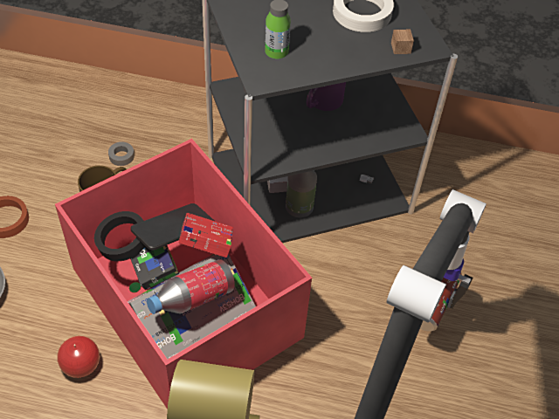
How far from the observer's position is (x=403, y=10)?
153.1 cm

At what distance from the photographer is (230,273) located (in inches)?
58.61

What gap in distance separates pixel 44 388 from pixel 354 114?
810mm

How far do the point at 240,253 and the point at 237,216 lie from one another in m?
0.115

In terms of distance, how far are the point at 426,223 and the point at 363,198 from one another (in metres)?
0.149

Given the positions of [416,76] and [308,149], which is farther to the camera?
[416,76]

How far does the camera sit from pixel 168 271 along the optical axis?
1535 millimetres

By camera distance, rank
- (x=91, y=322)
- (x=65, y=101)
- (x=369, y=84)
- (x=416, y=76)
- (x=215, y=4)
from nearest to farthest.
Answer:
(x=215, y=4) → (x=91, y=322) → (x=369, y=84) → (x=65, y=101) → (x=416, y=76)

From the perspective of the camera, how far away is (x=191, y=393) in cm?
95.5

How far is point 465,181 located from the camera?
1885 millimetres

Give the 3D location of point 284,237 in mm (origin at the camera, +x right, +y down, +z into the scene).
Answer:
(10, 61, 1753)

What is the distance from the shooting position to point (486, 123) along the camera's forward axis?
1.920 m

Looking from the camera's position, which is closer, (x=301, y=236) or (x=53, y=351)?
(x=53, y=351)

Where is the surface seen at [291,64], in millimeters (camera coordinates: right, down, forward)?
(21, -255, 1427)

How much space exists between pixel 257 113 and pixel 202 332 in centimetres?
45.7

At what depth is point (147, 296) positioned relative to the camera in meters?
1.493

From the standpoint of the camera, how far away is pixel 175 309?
1439mm
